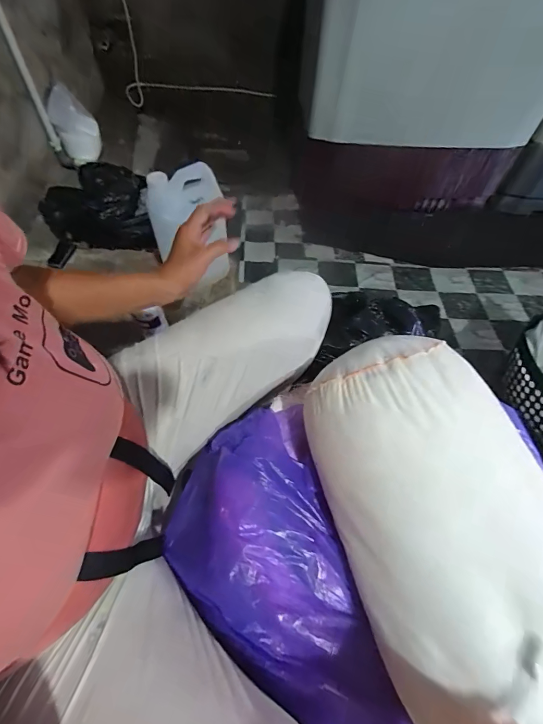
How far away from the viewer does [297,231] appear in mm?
1581

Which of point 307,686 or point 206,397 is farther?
point 206,397

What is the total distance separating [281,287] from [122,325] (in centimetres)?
64.0

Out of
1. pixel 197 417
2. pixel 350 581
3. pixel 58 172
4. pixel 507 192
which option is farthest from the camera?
pixel 507 192

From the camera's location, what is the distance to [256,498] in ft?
1.39

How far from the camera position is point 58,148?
142.4 cm

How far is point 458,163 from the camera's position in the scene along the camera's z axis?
1.67 m

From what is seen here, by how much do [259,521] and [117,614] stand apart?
0.576 feet

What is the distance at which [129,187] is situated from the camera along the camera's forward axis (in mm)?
1123

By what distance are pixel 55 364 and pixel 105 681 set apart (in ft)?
0.97

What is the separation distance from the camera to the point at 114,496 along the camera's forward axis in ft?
1.21

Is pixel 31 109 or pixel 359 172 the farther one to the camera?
pixel 359 172

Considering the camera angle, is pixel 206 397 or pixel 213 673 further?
pixel 206 397

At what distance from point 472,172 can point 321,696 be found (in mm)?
2059

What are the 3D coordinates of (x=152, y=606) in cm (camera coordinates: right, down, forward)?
(-13.3, 27.4, 38.4)

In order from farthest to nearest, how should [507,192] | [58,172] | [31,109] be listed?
[507,192] > [58,172] > [31,109]

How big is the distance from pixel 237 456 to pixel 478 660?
0.31m

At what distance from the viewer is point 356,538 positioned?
1.212ft

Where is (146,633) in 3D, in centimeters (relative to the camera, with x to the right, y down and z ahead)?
(-13.0, 28.1, 35.4)

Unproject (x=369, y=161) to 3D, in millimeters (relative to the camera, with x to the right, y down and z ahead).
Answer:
(518, -1056, 1805)

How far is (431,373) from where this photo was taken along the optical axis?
1.200 feet

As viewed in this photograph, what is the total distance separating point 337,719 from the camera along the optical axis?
34.5 centimetres

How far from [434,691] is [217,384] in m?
0.43
